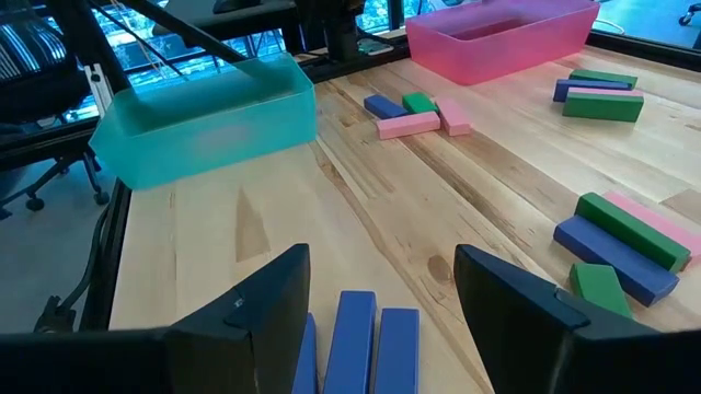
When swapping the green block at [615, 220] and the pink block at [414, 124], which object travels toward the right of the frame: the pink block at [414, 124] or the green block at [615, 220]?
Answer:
The pink block.
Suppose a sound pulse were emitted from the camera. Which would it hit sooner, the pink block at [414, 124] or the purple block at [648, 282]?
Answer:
The purple block.
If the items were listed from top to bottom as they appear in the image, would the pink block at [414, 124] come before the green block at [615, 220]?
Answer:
Yes.
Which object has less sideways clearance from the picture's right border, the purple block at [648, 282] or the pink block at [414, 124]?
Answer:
The purple block.
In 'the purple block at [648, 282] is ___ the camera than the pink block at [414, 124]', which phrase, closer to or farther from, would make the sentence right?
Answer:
Closer to.
